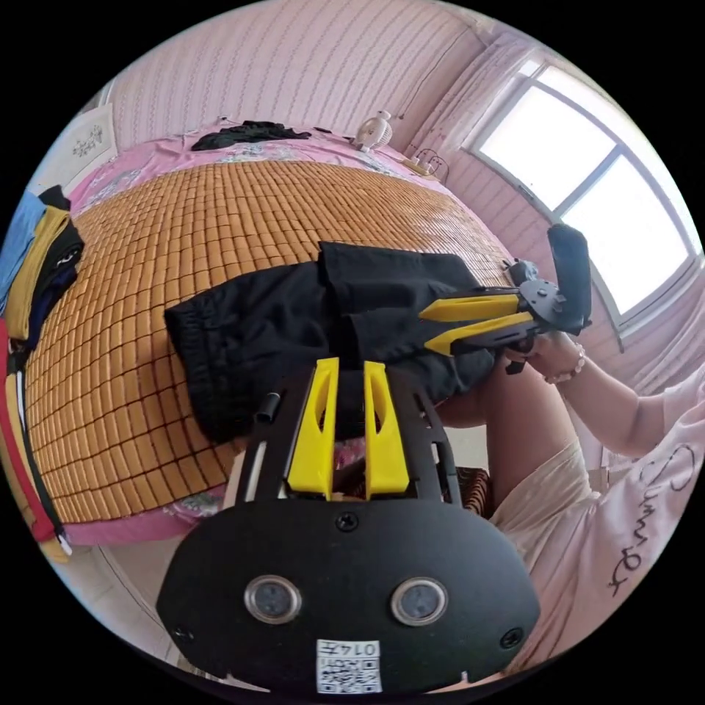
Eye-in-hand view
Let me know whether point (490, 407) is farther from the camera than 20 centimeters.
yes

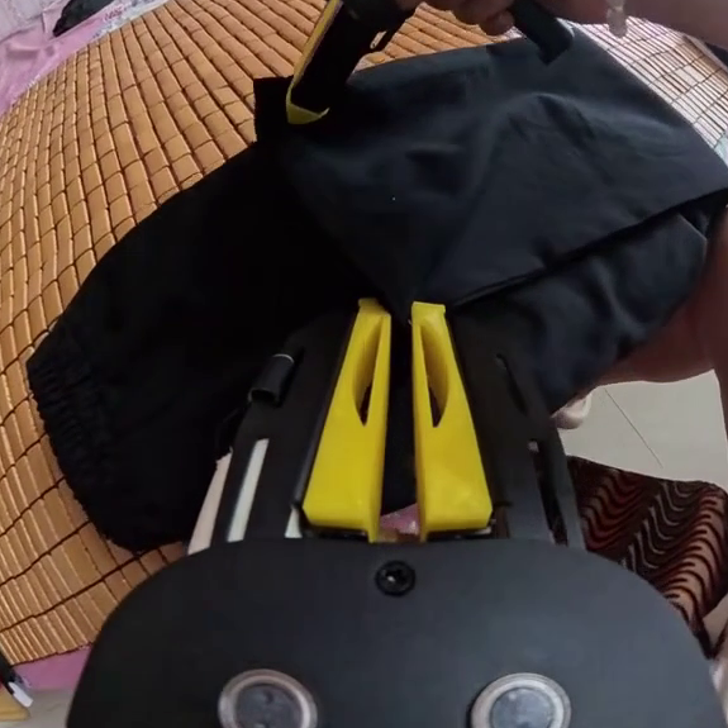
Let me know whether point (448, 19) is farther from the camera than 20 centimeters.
yes

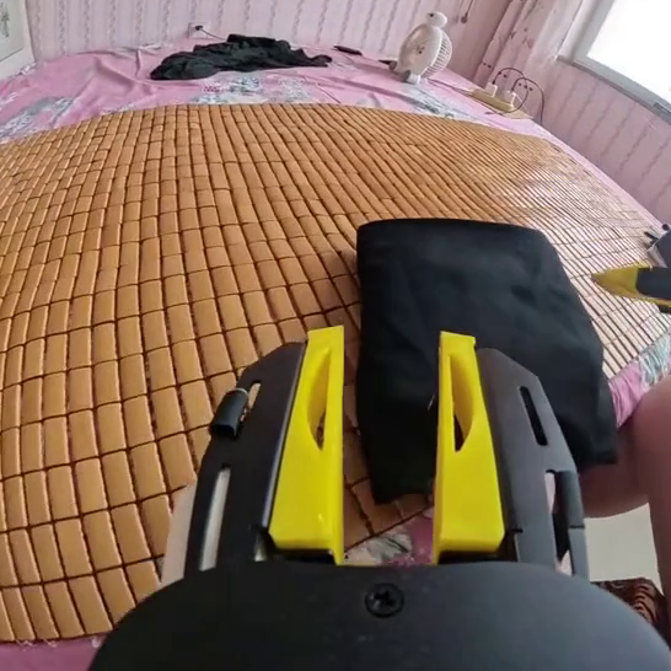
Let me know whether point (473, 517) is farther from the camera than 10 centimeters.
no

